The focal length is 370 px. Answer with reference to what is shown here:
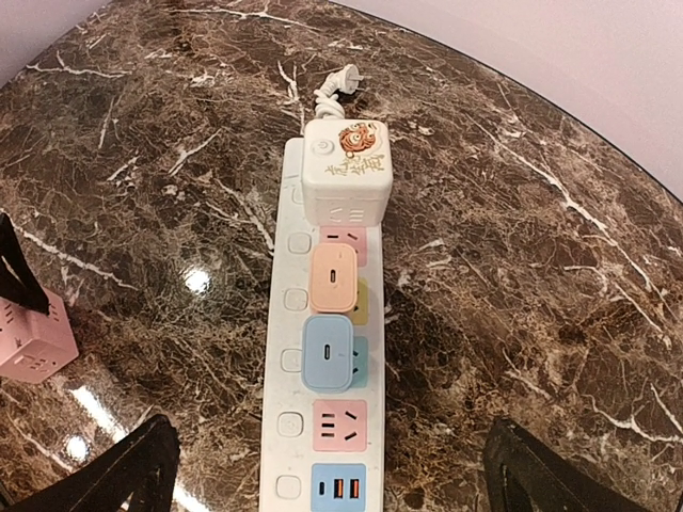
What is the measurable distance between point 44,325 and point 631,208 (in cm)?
58.9

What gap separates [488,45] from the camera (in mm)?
406

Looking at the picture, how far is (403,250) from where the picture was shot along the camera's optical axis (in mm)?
297

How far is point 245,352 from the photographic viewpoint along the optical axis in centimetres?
26.0

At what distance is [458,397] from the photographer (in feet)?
0.819

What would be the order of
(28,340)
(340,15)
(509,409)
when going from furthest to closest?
(340,15), (509,409), (28,340)

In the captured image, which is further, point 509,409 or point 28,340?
point 509,409

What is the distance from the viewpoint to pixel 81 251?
289 millimetres

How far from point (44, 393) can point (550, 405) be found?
42.7 centimetres

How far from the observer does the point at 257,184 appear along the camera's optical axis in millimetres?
319

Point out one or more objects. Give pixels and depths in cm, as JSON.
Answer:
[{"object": "white cube adapter", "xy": [347, 168], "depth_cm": 22.0}, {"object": "strip", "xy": [280, 320], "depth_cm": 24.1}, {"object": "blue adapter", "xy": [329, 352], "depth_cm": 19.2}, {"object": "free pink socket", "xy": [340, 424], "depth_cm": 21.4}, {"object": "orange adapter", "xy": [333, 275], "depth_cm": 20.9}]

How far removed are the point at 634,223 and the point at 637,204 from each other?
35mm

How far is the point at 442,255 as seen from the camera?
0.971 ft

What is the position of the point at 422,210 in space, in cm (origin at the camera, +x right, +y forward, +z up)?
(7.9, 31.2, 4.1)

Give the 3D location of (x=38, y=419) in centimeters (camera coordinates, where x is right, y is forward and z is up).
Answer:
(-25.3, 22.4, -14.0)

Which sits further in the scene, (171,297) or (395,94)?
(395,94)

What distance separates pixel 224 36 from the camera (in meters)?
0.417

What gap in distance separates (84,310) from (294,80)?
319 millimetres
